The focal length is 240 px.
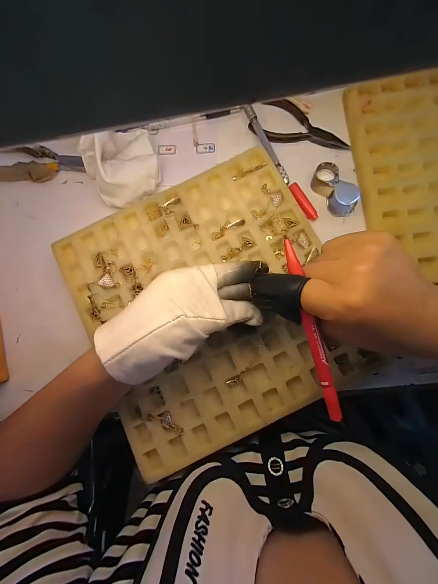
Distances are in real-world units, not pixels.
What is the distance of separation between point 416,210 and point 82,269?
34.9 centimetres

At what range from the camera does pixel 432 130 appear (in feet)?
0.817

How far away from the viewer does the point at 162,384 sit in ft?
0.762

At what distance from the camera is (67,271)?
0.812 feet

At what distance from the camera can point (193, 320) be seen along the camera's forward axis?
16.4 centimetres

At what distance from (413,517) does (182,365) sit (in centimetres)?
20.3

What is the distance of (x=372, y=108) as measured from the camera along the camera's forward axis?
25.8cm

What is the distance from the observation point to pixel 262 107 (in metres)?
0.279

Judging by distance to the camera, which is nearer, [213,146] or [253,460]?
[253,460]

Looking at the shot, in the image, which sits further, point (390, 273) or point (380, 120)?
point (380, 120)

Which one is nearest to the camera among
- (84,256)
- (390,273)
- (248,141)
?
(390,273)

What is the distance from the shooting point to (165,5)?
35.5cm

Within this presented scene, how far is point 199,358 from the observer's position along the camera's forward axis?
0.768 ft

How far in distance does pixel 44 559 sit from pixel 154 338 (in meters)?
0.193

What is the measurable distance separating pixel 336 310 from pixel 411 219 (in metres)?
0.179

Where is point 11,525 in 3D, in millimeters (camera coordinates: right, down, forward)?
(-163, 183, 185)

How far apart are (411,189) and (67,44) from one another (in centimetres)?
46.3

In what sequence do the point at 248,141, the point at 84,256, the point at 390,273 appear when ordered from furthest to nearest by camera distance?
the point at 248,141
the point at 84,256
the point at 390,273

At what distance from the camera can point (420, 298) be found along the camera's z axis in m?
0.145

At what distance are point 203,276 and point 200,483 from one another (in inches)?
6.72

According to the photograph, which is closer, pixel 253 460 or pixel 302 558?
pixel 302 558

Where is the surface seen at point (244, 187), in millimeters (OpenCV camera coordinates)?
(28, -115, 259)

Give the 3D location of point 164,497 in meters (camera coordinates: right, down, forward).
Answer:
(-0.049, 0.184, 0.212)
